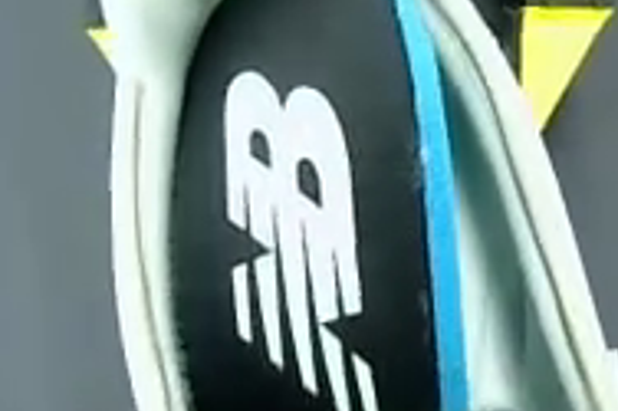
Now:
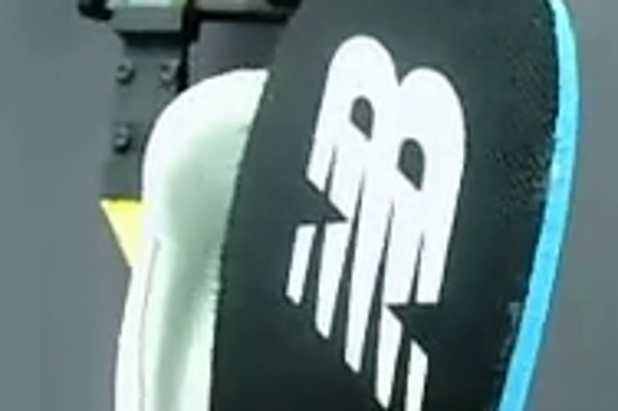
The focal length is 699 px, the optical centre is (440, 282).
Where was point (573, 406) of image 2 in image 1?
out of view
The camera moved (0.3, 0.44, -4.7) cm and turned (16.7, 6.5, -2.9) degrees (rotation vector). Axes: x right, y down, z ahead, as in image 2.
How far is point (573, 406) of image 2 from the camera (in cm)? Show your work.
Match in image 1: out of view, so can't triangulate
Depth ≈ 23.9 cm
